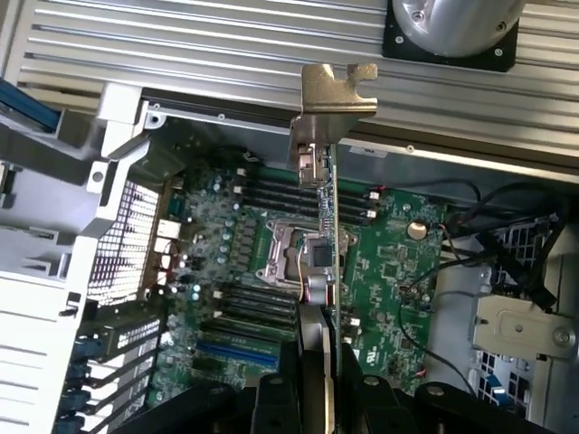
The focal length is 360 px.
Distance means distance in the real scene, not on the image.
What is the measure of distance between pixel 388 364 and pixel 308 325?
0.959 ft

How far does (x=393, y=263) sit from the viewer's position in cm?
38.8

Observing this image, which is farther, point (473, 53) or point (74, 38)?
point (74, 38)

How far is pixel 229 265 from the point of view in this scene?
0.397 m

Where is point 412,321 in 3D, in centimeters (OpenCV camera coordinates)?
(13.2, 10.7, 38.0)

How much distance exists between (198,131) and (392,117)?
238 millimetres

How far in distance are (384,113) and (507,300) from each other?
0.248 meters

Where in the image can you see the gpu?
[332, 227]

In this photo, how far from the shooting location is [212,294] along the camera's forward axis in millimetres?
395

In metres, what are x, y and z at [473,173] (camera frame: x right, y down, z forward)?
(0.139, -0.036, 0.266)

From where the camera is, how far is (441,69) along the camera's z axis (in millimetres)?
433

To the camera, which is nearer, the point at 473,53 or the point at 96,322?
the point at 96,322

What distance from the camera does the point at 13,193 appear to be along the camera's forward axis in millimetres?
429

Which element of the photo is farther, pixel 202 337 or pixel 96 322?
pixel 202 337

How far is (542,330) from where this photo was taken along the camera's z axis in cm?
29.6

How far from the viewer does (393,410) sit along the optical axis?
83mm

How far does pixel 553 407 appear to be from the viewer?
0.290 meters

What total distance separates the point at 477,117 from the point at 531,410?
1.021 feet
